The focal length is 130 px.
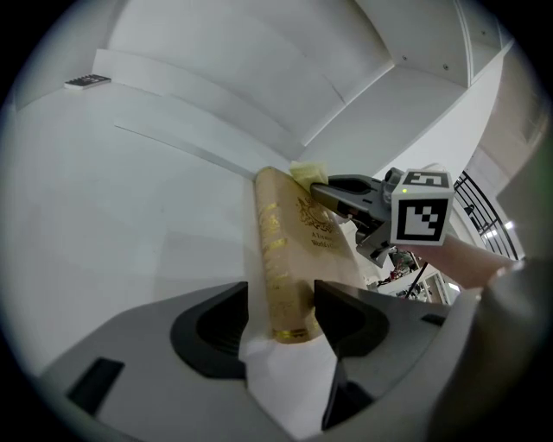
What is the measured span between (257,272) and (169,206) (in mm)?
111

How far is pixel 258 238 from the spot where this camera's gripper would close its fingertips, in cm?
6.6

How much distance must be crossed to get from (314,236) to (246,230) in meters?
0.08

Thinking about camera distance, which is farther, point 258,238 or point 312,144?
point 312,144

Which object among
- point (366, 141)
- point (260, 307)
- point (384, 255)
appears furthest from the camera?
point (366, 141)

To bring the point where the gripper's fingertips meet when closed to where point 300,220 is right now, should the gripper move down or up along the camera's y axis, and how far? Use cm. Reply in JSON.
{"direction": "up", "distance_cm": 5.3}

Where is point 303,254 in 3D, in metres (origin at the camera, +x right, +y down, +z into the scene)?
(0.026, 0.035, 0.130)

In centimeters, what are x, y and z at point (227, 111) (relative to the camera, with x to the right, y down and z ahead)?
(-12.6, -27.2, 25.7)

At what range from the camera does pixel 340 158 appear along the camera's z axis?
0.29m

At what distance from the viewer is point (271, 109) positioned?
293mm

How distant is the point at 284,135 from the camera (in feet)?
1.13

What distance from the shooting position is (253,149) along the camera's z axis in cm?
26.9

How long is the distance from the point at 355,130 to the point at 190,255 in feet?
1.33

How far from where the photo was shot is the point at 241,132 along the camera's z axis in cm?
28.3

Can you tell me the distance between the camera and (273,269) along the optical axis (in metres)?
0.12

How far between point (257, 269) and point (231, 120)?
35.4cm

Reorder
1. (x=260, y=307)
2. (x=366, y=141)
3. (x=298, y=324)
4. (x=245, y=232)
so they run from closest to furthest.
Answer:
1. (x=298, y=324)
2. (x=260, y=307)
3. (x=245, y=232)
4. (x=366, y=141)

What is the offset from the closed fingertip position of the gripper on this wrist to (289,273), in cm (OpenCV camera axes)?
(0.1, -0.7, 0.1)

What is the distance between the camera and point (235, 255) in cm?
12.6

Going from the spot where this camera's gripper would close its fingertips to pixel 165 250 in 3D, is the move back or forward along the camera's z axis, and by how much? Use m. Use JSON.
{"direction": "back", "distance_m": 0.026}

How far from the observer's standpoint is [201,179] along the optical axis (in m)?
0.15

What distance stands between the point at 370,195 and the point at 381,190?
0.067ft

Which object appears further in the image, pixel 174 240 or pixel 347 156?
pixel 347 156

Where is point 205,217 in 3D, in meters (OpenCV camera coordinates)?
(-0.076, -0.003, 0.125)

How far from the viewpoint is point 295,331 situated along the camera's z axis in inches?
3.28

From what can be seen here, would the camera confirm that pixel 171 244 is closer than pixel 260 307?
Yes

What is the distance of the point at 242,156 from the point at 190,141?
0.09 metres
